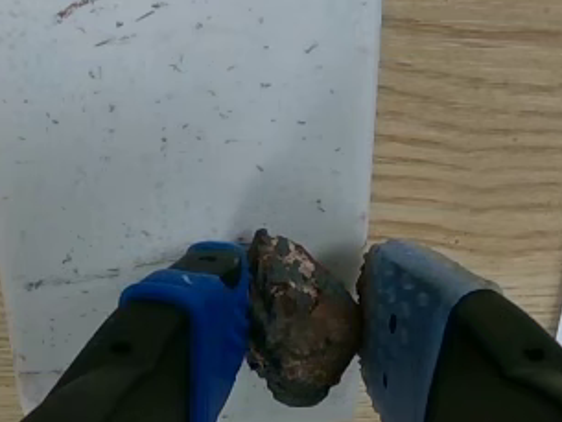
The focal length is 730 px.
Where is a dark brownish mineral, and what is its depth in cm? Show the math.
Position in the image: (304, 316)
Edges: (251, 318), (360, 318)
Span in pixels = 360 - 251 = 109 px
Physical span ≈ 2.0 cm
Distance from the camera = focal length · physical span / span in pixels = 730 · 2.0 / 109 = 13.4 cm
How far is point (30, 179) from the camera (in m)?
0.11
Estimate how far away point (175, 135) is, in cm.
10.9
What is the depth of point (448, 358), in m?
0.11
